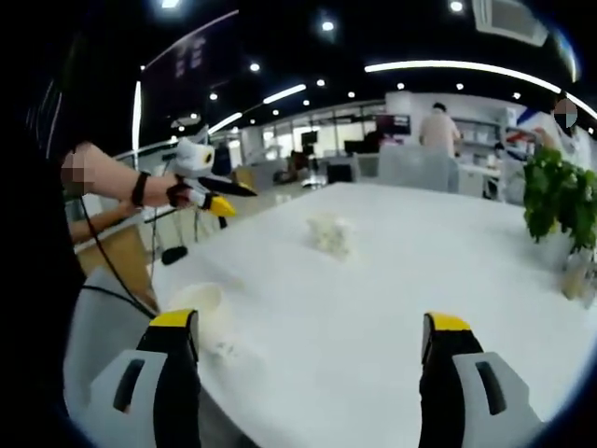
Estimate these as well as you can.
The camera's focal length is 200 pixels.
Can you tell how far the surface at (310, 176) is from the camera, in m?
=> It's 5.232 m away.
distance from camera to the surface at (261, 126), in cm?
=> 516.2 cm from the camera.
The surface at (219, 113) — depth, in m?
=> About 4.613 m from the camera.
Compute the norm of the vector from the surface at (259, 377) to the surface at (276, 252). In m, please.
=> They're about 0.339 m apart.
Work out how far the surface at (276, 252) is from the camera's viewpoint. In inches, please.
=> 20.0 in or so.
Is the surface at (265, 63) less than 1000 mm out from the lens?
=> No
